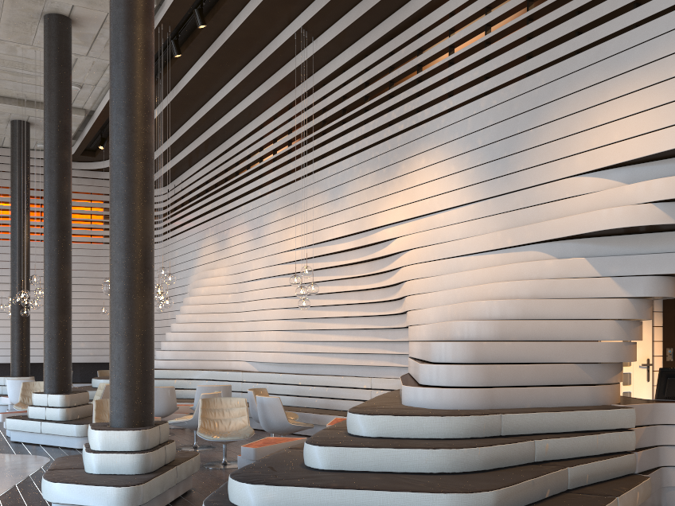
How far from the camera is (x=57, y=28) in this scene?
1018cm

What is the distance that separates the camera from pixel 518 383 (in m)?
5.52

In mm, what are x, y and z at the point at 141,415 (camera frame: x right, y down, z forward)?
(-1658, 1368, 5781)

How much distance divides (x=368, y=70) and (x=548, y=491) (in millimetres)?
6556

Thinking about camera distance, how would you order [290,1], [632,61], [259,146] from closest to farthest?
[632,61] → [290,1] → [259,146]

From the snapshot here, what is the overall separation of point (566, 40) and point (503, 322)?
2688 millimetres

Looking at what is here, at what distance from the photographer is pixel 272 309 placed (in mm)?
11700

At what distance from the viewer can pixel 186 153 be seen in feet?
50.1

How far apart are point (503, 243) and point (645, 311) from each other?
4.91 ft

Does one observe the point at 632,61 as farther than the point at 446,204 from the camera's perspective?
No

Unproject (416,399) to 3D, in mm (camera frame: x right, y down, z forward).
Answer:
(632, 1165, 5499)

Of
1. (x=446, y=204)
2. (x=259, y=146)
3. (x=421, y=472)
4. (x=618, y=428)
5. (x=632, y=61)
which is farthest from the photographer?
(x=259, y=146)

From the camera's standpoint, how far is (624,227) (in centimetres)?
574

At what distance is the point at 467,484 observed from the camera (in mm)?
4212

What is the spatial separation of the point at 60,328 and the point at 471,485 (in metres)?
7.23

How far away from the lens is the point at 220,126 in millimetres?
13421

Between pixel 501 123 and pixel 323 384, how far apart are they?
17.3 feet

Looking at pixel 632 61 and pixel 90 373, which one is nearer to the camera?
pixel 632 61

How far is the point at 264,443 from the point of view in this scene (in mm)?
7173

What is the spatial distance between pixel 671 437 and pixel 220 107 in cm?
946

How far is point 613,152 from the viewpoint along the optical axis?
19.4ft

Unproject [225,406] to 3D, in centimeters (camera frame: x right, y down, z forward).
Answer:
(-135, 184, 829)
